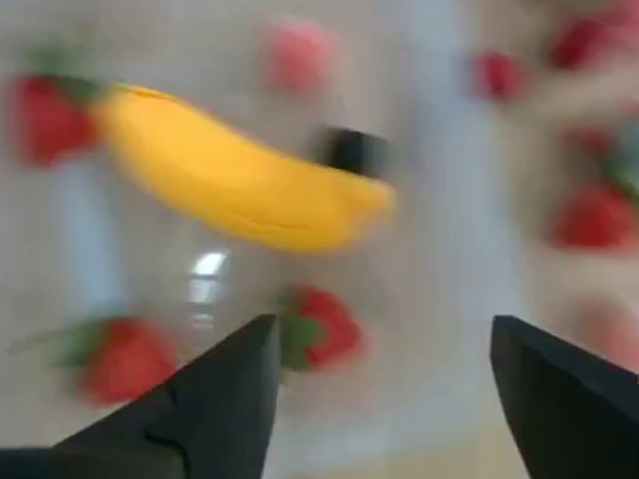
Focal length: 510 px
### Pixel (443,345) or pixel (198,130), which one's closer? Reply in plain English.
I'd say pixel (198,130).

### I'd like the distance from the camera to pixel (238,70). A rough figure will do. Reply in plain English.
Estimated at 0.22 meters.

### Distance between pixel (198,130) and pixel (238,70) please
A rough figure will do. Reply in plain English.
They're about 0.05 meters apart.

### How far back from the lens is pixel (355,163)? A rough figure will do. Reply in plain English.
0.21 meters or so.

